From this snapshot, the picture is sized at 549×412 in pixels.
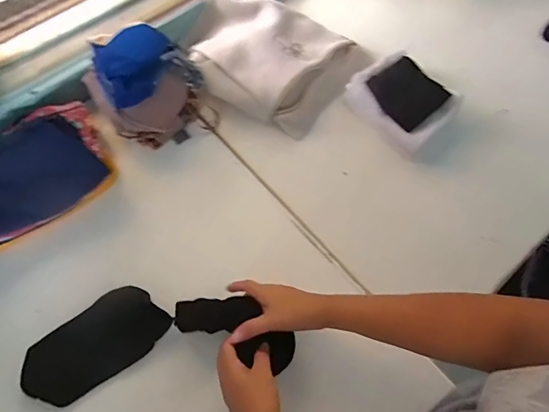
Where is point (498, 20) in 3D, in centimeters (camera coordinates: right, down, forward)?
(45.6, -37.6, 82.3)

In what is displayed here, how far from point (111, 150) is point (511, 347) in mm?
597

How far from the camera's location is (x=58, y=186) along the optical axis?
1.976 ft

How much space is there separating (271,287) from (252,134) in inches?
11.80

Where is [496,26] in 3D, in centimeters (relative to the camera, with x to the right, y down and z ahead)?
(45.2, -36.6, 82.5)

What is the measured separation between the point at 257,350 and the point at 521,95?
2.338 feet

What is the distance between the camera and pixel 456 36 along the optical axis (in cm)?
84.3

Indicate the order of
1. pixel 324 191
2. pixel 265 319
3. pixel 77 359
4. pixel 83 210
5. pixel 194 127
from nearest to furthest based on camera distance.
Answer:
1. pixel 265 319
2. pixel 77 359
3. pixel 83 210
4. pixel 194 127
5. pixel 324 191

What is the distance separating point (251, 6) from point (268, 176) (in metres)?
0.313

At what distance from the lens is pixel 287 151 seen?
738 millimetres

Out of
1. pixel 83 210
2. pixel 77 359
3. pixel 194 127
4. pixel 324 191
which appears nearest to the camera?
pixel 77 359

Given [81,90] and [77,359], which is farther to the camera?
[81,90]

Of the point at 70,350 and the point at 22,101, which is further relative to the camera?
the point at 22,101

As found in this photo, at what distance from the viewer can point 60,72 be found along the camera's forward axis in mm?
664

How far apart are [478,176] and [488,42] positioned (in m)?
0.309

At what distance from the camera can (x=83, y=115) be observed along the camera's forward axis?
656mm

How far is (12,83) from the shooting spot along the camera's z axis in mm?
648

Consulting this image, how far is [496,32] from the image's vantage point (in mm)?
826

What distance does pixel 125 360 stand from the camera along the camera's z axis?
1.813 ft

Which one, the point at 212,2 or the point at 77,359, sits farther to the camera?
the point at 212,2

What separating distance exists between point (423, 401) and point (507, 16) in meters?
0.749

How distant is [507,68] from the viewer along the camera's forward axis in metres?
0.810

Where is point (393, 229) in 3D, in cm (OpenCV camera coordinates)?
(23.0, 4.5, 78.0)
